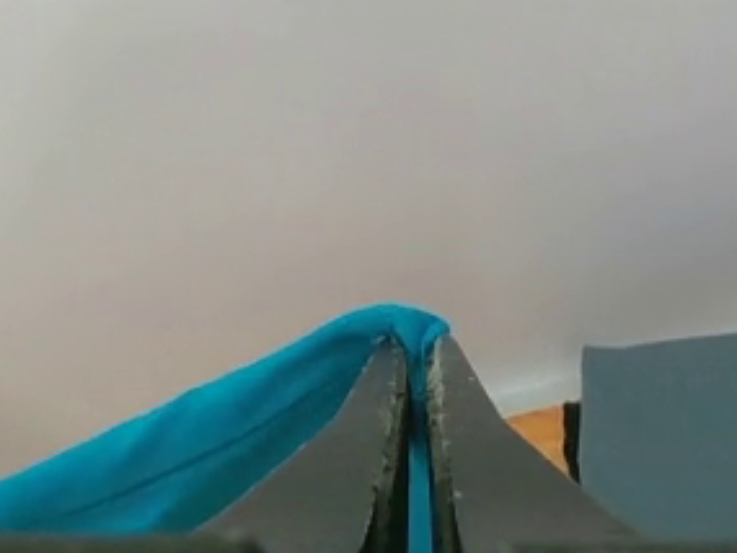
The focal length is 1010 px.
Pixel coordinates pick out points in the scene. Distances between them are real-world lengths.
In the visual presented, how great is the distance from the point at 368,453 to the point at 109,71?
0.612 metres

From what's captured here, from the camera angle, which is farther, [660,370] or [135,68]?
[660,370]

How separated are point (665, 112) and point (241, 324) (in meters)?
0.364

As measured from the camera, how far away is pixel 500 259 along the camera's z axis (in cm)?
78.4

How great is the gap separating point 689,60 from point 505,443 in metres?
0.643

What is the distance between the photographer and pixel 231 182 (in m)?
0.724

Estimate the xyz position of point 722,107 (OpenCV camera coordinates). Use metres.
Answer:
(0.258, -0.124, 0.711)

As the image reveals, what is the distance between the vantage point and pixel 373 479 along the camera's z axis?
0.307ft

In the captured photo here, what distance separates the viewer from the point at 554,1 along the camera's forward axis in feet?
2.143

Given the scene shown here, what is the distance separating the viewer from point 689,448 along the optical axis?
0.656m

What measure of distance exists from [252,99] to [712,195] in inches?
14.07

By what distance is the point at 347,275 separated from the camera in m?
0.783

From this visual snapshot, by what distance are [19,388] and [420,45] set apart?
0.435 meters

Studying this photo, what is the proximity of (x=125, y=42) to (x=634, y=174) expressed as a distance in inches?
14.82

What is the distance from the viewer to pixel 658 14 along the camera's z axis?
66.3 centimetres

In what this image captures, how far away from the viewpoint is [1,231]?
739 mm

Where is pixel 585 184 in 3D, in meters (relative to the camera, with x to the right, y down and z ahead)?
(0.164, -0.069, 0.745)

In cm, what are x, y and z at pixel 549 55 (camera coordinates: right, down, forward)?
(12.5, -15.2, 67.8)

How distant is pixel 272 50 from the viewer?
0.664 metres
